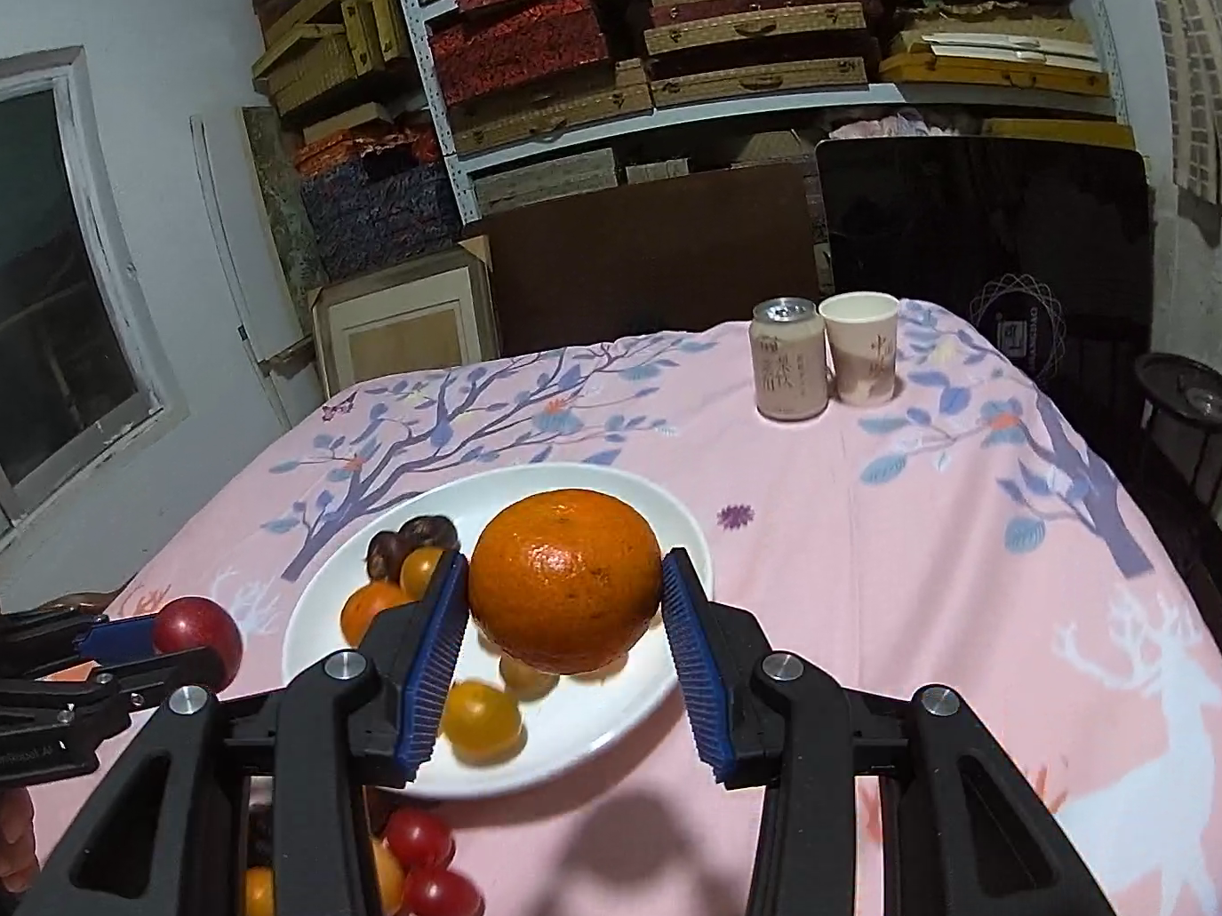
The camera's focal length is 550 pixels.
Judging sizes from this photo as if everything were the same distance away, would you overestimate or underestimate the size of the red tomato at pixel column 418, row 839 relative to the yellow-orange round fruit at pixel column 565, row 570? underestimate
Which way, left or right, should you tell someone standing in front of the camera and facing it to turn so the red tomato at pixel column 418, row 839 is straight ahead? right
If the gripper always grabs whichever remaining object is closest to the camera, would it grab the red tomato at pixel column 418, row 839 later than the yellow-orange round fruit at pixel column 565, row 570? yes
